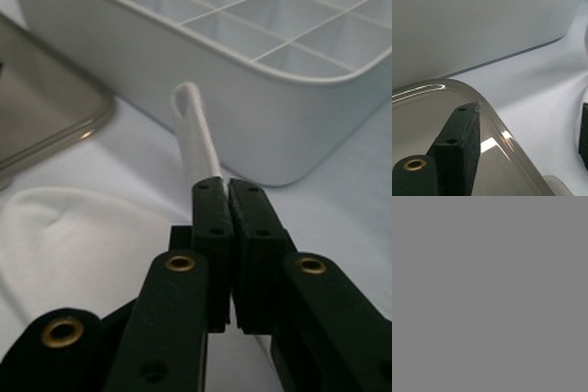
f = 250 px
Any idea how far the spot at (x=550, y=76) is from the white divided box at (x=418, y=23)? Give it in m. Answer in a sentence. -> The Euclidean distance from the spot at (x=550, y=76) to the white divided box at (x=418, y=23) measures 0.107 metres.
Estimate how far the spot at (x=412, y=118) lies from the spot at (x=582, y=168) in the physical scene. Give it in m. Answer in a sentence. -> The distance from the spot at (x=582, y=168) to the spot at (x=412, y=118) is 0.111 metres.
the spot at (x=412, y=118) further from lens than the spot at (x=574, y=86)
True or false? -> False
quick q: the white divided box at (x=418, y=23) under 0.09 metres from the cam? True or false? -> False
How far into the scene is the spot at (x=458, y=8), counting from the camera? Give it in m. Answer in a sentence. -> The distance between the lens and the spot at (x=458, y=8) is 0.149 metres.
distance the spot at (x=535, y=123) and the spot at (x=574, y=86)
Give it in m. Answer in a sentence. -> The spot at (x=574, y=86) lies at a distance from the spot at (x=535, y=123) of about 0.051 metres.
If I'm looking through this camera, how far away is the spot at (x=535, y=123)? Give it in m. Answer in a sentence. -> The distance between the lens and the spot at (x=535, y=123) is 0.168 metres.
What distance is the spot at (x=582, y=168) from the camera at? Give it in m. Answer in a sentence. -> In camera coordinates, the spot at (x=582, y=168) has a depth of 0.147 metres.
